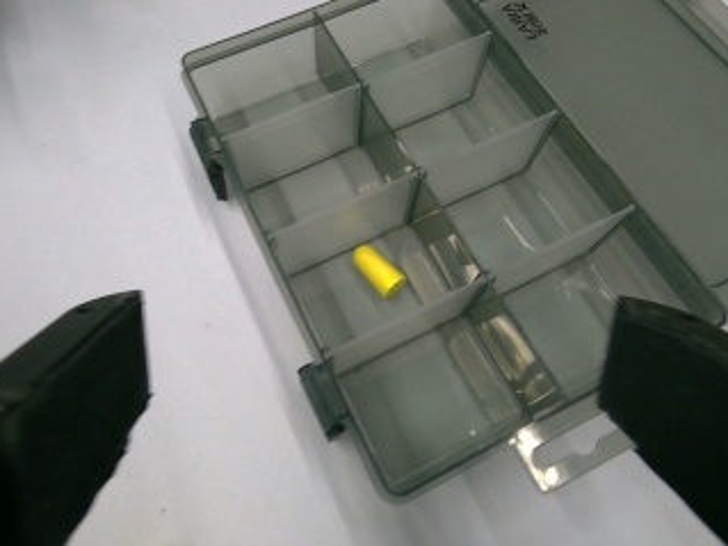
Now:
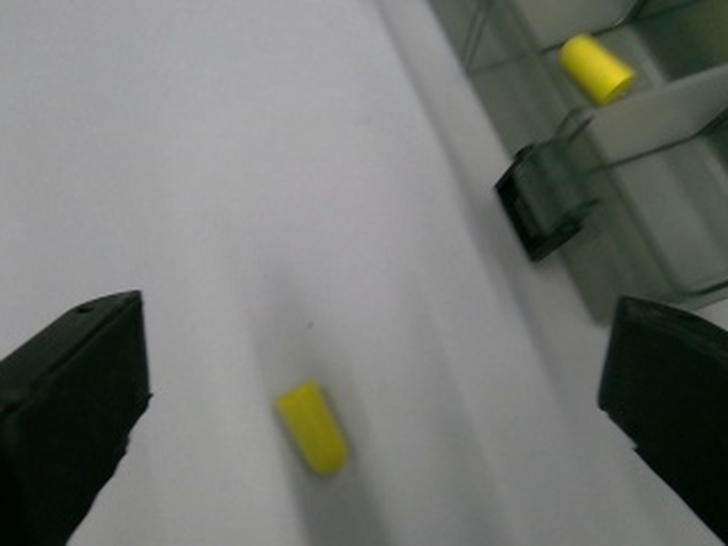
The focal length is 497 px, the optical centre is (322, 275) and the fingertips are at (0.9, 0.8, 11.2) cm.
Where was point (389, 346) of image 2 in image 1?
[225, 522]
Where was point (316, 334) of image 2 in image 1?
[168, 517]
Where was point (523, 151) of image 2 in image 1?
[305, 367]
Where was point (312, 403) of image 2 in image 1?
out of view
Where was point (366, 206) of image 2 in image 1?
[206, 402]
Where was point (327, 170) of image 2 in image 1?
[175, 373]
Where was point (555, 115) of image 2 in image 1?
[316, 343]
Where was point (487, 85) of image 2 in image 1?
[291, 296]
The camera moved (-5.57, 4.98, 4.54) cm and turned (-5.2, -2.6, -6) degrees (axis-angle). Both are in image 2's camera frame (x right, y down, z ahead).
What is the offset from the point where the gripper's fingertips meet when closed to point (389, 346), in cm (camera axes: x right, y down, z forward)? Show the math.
Match in image 1: (225, 522)
Lens distortion: small
Without the rotation = (225, 522) rotated by (5.2, 2.6, 6) degrees = (230, 457)
Shift in x = 230 - 389 = -159 px
Pixels from centre = 230 - 322 = -92 px
Depth = (focal length * move right - pixels from centre * move ahead) / shift = (497 * (-5.57) - (-92) * 4.54) / (-159) = (-2768.29 - (-417.68)) / (-159) = -2350.61 / (-159) = 14.8 cm
Right of the camera = (x - centre x) * depth / focal length = (389 - 322) * 14.8 / 497 = 2.0 cm
Down from the camera = (y - centre y) * depth / focal length = (346 - 275) * 14.8 / 497 = 2.1 cm
Offset = (right, down, depth) - fingertips = (2.0, 2.1, 14.8) - (0.9, 0.8, 11.2) = (1.1, 1.3, 3.6) cm
Between the fingers? no
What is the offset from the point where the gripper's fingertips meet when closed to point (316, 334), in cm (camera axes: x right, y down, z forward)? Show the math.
Match in image 1: (168, 517)
Lens distortion: small
Without the rotation = (168, 517) rotated by (5.2, 2.6, 6) degrees = (177, 446)
Shift in x = 177 - 316 = -139 px
Pixels from centre = 177 - 322 = -145 px
Depth = (focal length * move right - pixels from centre * move ahead) / shift = (497 * (-5.57) - (-145) * 4.54) / (-139) = (-2768.29 - (-658.3)) / (-139) = -2109.99 / (-139) = 15.2 cm
Right of the camera = (x - centre x) * depth / focal length = (316 - 322) * 15.2 / 497 = -0.2 cm
Down from the camera = (y - centre y) * depth / focal length = (334 - 275) * 15.2 / 497 = 1.8 cm
Offset = (right, down, depth) - fingertips = (-0.2, 1.8, 15.2) - (0.9, 0.8, 11.2) = (-1.1, 1.0, 4.0) cm
Between the fingers? no
